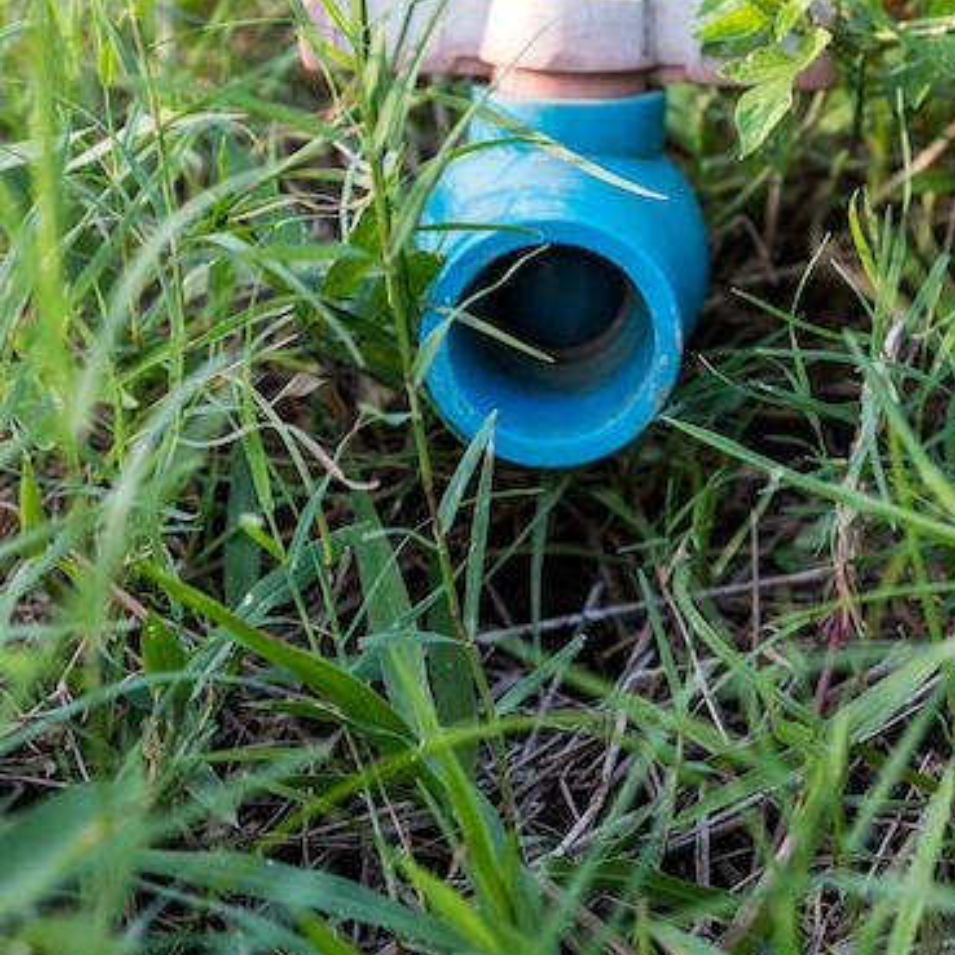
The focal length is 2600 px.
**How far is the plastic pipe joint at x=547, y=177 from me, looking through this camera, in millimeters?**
about 380 millimeters

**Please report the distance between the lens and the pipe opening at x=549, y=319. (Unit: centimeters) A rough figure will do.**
about 41 centimeters

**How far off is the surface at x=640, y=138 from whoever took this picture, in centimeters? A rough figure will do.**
about 40 centimeters

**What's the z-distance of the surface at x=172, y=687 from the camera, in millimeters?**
about 340 millimeters

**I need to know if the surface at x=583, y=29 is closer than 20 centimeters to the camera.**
no

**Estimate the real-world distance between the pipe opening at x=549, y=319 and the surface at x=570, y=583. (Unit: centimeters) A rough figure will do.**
about 4 centimeters

